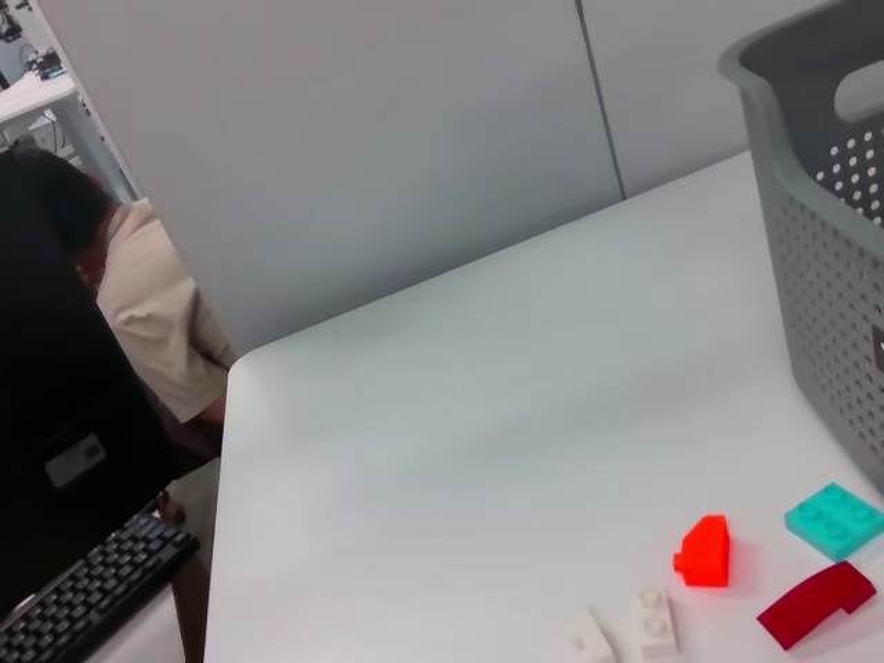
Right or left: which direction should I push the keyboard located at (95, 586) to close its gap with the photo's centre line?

Right

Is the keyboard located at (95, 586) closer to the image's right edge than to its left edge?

No

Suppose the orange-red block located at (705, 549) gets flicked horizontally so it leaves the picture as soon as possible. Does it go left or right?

Right

